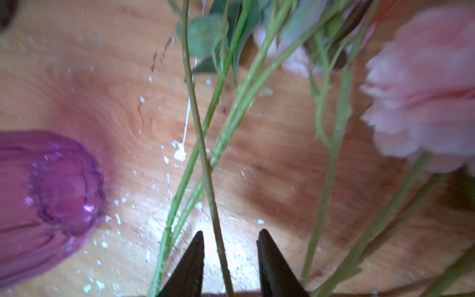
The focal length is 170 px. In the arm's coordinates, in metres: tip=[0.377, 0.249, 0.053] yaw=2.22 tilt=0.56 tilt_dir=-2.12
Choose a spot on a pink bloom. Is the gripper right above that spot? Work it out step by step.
Pink bloom: pixel (419, 85)
Where the gripper would land: (240, 215)
Error right in the image ≈ 0.080 m
Error up in the image ≈ 0.070 m
Image right, in the arm's axes = (cos(yaw), sin(yaw)) = (cos(2.22), sin(2.22)) = (-0.605, 0.797)
Image up, in the arm's axes = (-sin(yaw), cos(yaw)) = (-0.797, -0.605)
Move = error right × image right + error up × image up = 0.080 × (-0.605, 0.797) + 0.070 × (-0.797, -0.605) = (-0.104, 0.021) m
Target = tip + move = (0.377, 0.249) + (-0.104, 0.021) = (0.273, 0.270) m
Length of the move = √((-0.104)² + 0.021²) = 0.106 m
Lined up (within 0.02 m)? 0.106 ≥ 0.02, so no
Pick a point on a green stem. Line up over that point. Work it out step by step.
Green stem: pixel (352, 261)
Where the gripper would land: (240, 215)
Error right in the image ≈ 0.077 m
Error up in the image ≈ -0.024 m
Image right, in the arm's axes = (cos(yaw), sin(yaw)) = (cos(2.22), sin(2.22)) = (-0.605, 0.797)
Image up, in the arm's axes = (-sin(yaw), cos(yaw)) = (-0.797, -0.605)
Move = error right × image right + error up × image up = 0.077 × (-0.605, 0.797) + (-0.024) × (-0.797, -0.605) = (-0.027, 0.076) m
Target = tip + move = (0.377, 0.249) + (-0.027, 0.076) = (0.350, 0.325) m
Length of the move = √((-0.027)² + 0.076²) = 0.081 m
Lined up before the move (within 0.02 m)? 0.081 ≥ 0.02, so no
